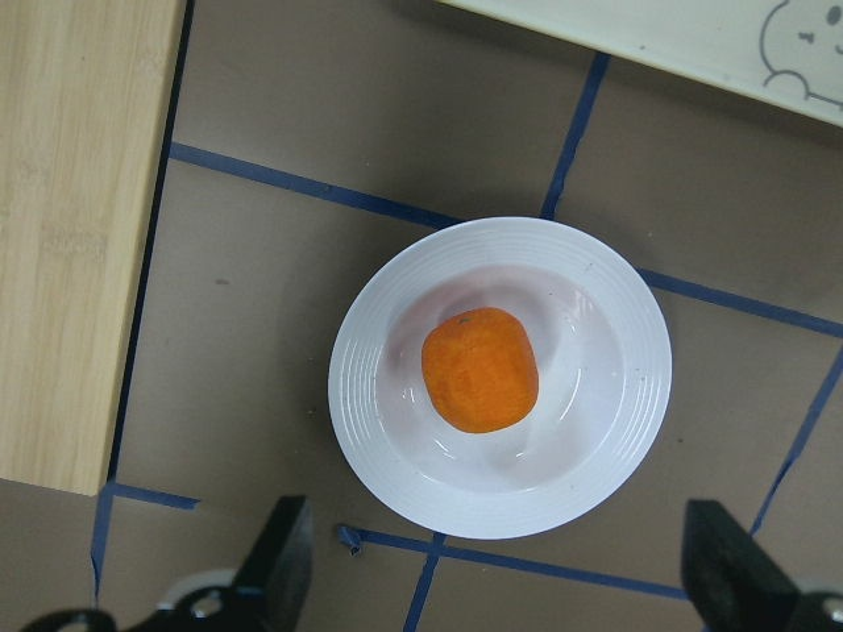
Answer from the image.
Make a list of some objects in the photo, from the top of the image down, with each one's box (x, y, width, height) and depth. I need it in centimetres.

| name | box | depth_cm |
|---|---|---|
| wooden cutting board | [0, 0, 184, 495] | 35.5 |
| white plate | [328, 217, 344, 322] | 41.1 |

